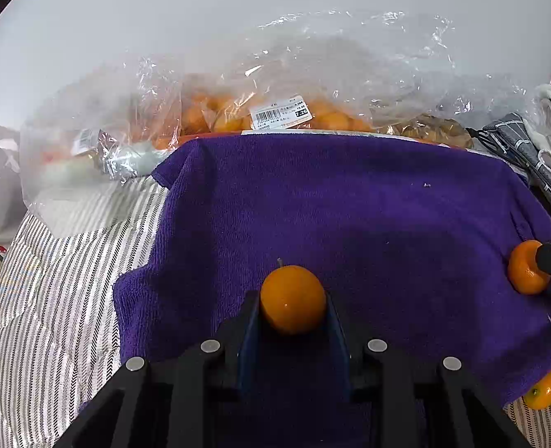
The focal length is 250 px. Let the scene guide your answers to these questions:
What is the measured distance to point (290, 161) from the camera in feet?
0.624

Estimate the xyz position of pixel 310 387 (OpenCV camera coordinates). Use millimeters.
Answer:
(15, 76, 99)

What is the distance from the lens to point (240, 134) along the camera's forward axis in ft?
0.655

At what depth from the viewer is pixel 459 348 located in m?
0.103

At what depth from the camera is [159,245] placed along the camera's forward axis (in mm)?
116

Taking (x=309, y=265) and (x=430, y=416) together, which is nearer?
(x=430, y=416)

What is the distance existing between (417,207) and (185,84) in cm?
25.0

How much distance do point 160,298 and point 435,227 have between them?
187 mm

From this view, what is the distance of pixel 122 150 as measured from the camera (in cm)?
19.2

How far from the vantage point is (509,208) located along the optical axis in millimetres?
181

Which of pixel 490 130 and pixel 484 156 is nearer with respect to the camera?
pixel 484 156

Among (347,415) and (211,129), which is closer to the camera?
(347,415)

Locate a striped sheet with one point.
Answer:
(49, 298)

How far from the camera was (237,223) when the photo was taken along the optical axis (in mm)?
166

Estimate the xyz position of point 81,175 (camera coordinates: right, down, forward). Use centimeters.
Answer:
(-19.7, -5.0, 19.7)

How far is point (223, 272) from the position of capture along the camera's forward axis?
143mm

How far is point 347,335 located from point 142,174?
8.06 inches
